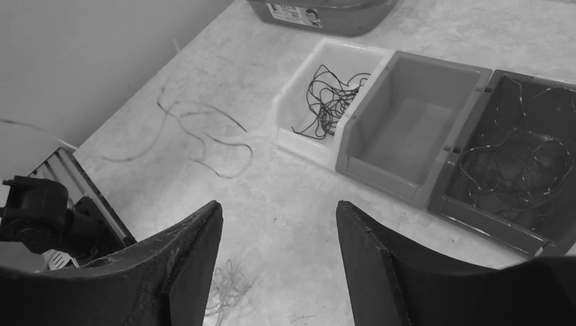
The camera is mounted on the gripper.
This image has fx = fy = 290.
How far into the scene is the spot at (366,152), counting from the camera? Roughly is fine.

42 centimeters

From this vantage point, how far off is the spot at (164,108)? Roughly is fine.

63 centimeters

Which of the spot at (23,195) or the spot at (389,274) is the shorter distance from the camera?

the spot at (389,274)

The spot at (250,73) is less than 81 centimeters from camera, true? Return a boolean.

true

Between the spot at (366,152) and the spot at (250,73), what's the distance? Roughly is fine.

31 centimeters

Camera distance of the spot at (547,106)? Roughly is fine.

33 centimeters

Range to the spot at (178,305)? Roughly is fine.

9 centimeters

